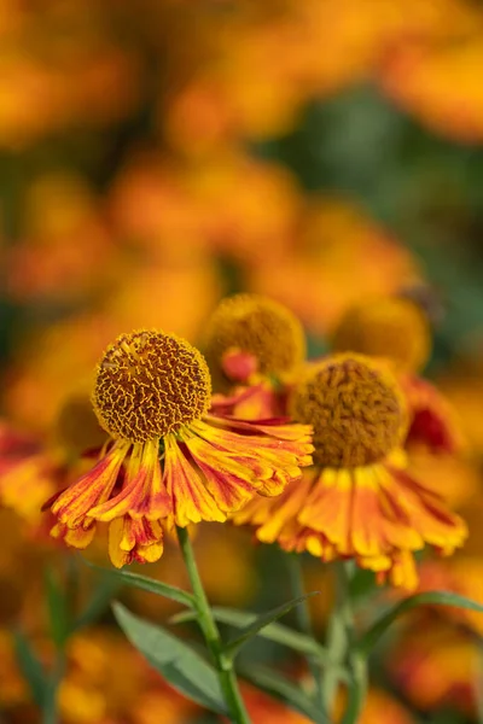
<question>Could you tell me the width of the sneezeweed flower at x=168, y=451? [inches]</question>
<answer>roughly 1.8in</answer>
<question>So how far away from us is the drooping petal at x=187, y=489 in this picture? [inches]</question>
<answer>roughly 11.1in</answer>
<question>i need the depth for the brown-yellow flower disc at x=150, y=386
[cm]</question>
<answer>roughly 29.7cm</answer>
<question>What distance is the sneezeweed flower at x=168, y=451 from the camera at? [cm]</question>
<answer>roughly 29.5cm</answer>
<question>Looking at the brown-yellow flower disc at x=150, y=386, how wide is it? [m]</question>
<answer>roughly 0.020m</answer>
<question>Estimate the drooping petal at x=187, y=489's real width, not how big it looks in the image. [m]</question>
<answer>roughly 0.006m</answer>
